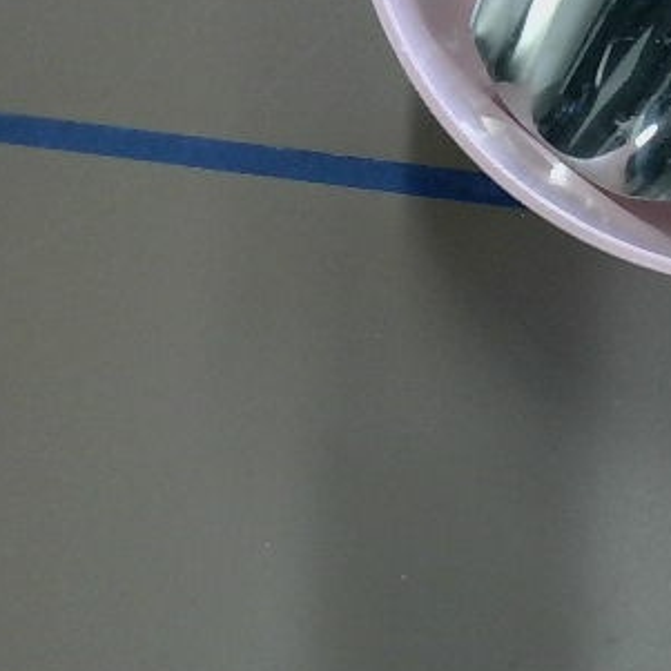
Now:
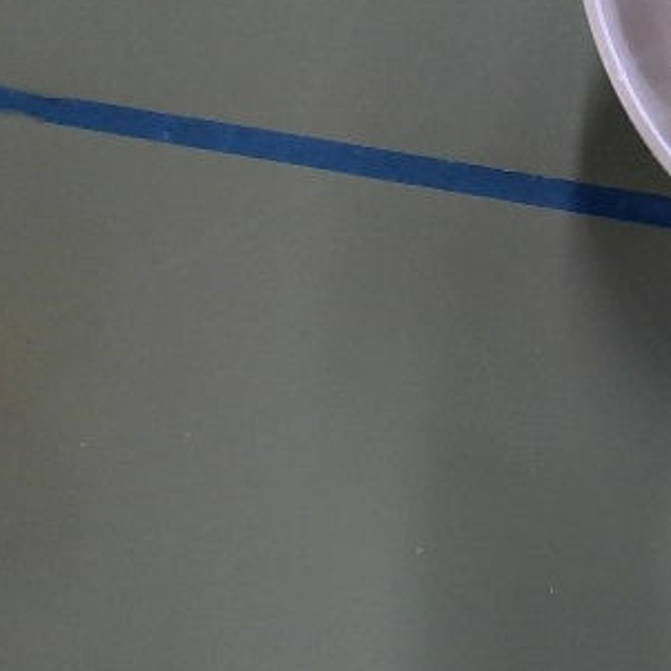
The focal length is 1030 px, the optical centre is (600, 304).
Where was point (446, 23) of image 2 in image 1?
[266, 7]
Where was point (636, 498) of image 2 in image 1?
[483, 479]
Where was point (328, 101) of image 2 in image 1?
[148, 91]
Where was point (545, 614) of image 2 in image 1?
[398, 602]
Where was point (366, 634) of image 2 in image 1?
[216, 635]
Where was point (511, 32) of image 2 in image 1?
[333, 14]
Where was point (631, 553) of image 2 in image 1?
[482, 535]
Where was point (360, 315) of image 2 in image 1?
[192, 309]
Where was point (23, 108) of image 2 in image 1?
out of view
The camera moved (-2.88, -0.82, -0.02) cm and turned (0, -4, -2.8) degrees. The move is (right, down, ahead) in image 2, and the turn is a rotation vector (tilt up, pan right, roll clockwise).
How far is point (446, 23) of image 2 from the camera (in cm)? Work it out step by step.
In image 1: (266, 7)
Lens distortion: small
With the camera's turn undone = (266, 7) rotated by (0, 4, 2.8) degrees = (358, -1)
Disparity in x = 358 - 446 = -88 px
Pixels from centre = 358 - 600 = -242 px
Depth = (focal length * move right - pixels from centre * move ahead) / disparity = (1030 * (-2.88) - (-242) * (-0.02)) / (-88) = (-2966.4 - 4.84) / (-88) = -2971.24 / (-88) = 33.8 cm
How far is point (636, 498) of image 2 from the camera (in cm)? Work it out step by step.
In image 1: (483, 479)
Lens distortion: small
With the camera's turn undone = (483, 479) rotated by (0, 4, 2.8) degrees = (547, 474)
Disparity in x = 547 - 636 = -89 px
Pixels from centre = 547 - 600 = -53 px
Depth = (focal length * move right - pixels from centre * move ahead) / disparity = (1030 * (-2.88) - (-53) * (-0.02)) / (-89) = (-2966.4 - 1.06) / (-89) = -2967.46 / (-89) = 33.3 cm
